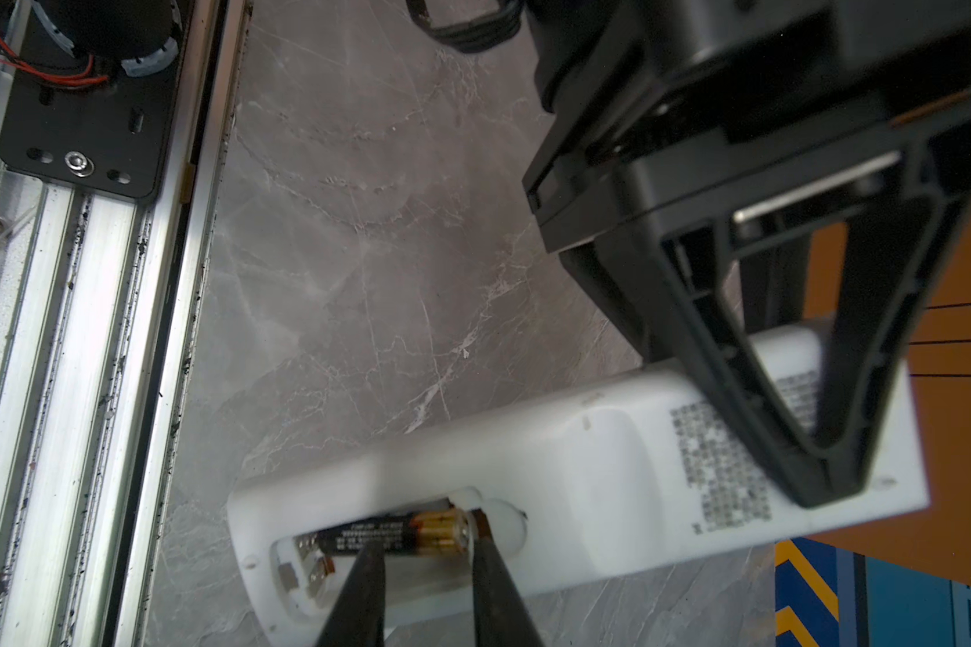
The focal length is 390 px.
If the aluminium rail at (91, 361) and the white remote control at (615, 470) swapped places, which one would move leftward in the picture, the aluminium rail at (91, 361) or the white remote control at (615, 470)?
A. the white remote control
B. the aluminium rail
A. the white remote control
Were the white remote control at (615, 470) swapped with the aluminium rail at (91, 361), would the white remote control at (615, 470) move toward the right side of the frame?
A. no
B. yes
A. no
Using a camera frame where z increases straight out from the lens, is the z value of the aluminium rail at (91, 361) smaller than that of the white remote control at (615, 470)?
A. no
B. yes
A. no
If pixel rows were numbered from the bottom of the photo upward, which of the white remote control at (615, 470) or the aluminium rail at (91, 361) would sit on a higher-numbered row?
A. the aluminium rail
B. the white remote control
A. the aluminium rail
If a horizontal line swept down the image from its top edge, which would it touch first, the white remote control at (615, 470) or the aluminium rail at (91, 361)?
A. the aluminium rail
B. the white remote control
A. the aluminium rail
